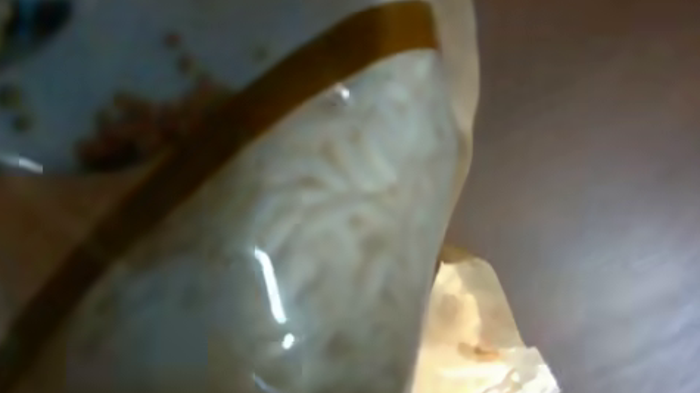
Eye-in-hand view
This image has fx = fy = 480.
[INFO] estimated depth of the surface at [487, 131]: 21.0 centimetres
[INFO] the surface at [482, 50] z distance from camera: 20.3 centimetres
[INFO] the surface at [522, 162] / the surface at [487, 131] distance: 2.0 centimetres
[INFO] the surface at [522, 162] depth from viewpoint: 21.2 centimetres
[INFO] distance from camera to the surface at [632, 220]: 21.5 centimetres
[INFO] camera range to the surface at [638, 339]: 22.6 centimetres
